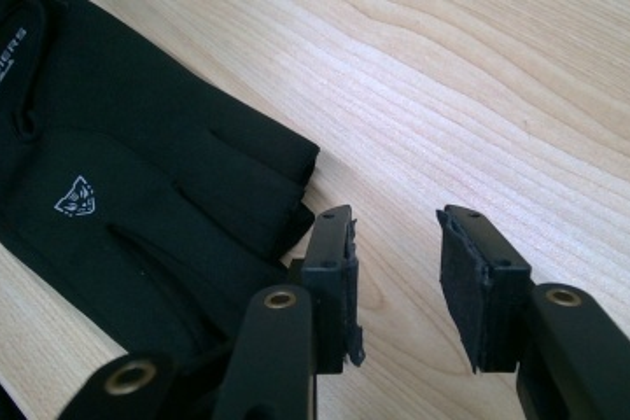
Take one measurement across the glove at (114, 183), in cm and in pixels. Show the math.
Real span ~ 10.6 cm
Edges: (50, 284), (186, 70)
Apparent span = sqrt((186 - 50)**2 + (284 - 70)**2) = 254 px
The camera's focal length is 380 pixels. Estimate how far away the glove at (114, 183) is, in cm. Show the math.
Depth = focal length * real span / apparent span = 380 * 10.6 / 254 = 15.9 cm
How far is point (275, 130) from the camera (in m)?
0.159
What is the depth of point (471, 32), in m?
0.189
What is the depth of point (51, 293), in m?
0.157
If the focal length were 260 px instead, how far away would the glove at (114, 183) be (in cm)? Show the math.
Depth = focal length * real span / apparent span = 260 * 10.6 / 254 = 10.9 cm
